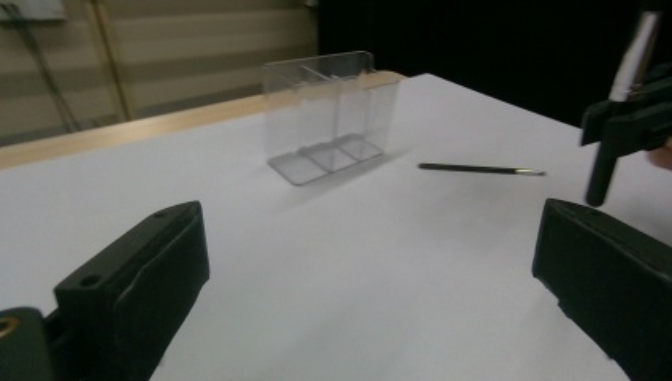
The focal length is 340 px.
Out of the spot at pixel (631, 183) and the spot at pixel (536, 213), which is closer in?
The spot at pixel (536, 213).
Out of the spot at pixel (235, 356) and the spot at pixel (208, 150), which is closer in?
The spot at pixel (235, 356).
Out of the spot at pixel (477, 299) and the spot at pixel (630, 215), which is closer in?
The spot at pixel (477, 299).
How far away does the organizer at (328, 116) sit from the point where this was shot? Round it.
31 cm.
